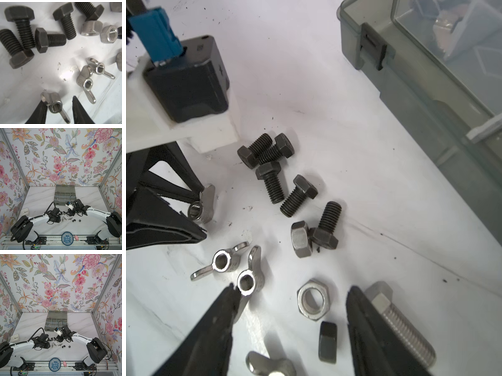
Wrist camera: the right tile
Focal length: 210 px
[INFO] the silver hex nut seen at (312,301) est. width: 2.7 centimeters
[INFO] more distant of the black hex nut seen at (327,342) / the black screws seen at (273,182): the black screws
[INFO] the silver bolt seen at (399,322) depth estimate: 13.8 centimeters
